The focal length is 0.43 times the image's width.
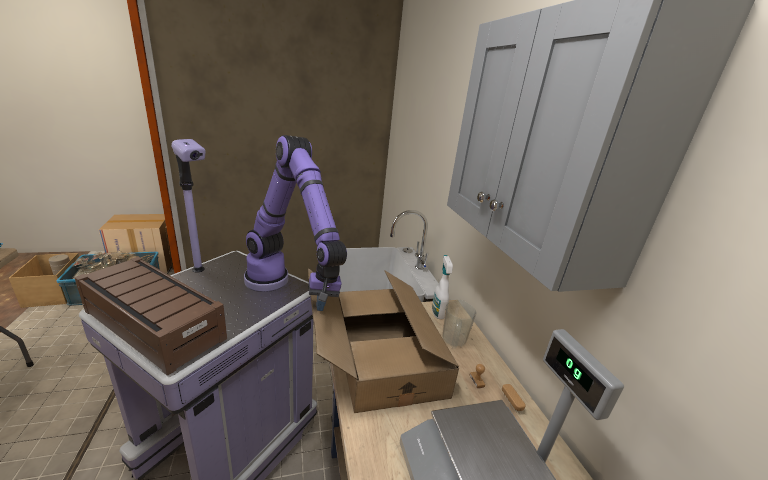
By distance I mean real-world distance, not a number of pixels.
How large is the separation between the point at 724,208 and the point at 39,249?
4.834m

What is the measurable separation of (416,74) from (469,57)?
0.708 meters

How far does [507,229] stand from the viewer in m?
0.955

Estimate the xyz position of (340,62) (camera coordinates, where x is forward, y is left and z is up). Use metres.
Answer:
(2.500, 0.315, 1.286)

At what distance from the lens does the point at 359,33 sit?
96.54 inches

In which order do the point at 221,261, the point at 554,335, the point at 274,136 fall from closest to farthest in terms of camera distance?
the point at 554,335
the point at 221,261
the point at 274,136

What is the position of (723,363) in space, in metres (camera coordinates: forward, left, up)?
(0.666, -0.656, -0.239)

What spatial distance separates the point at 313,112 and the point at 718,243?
2.458 m

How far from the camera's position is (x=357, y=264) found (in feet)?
7.293

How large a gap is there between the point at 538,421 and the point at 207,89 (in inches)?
104.97

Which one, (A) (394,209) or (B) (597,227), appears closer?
(B) (597,227)

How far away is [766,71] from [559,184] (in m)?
0.364

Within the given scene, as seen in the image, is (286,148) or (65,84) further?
(65,84)

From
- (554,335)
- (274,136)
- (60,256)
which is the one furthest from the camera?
(60,256)

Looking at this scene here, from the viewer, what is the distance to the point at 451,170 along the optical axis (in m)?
1.762

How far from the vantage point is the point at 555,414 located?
83.8cm

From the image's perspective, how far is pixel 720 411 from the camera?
672 millimetres

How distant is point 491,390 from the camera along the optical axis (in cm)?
118.6

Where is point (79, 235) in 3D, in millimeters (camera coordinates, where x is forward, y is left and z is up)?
(3395, 2996, 44)

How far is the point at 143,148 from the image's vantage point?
10.554 feet

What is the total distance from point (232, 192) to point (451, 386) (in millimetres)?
2279

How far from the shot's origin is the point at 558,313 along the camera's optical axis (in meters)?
1.074

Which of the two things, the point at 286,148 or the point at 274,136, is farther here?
the point at 274,136
